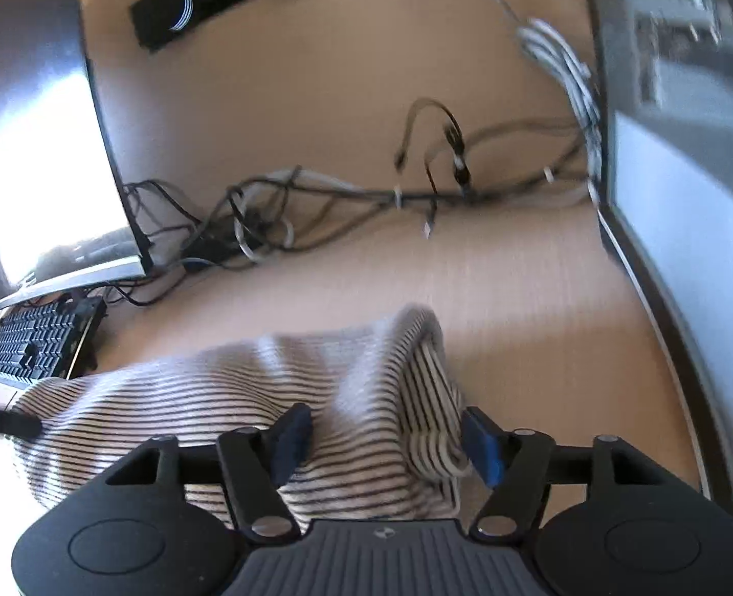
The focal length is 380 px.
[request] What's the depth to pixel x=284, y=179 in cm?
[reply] Around 38.6 cm.
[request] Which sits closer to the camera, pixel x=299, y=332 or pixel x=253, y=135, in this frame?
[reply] Pixel x=299, y=332 is in front.
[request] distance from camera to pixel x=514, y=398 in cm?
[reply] 20.2 cm from the camera.
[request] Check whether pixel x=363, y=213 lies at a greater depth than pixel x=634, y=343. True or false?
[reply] true
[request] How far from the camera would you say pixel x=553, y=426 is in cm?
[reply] Estimated at 17.9 cm.
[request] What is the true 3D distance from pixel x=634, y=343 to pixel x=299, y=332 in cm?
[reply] roughly 24.5 cm
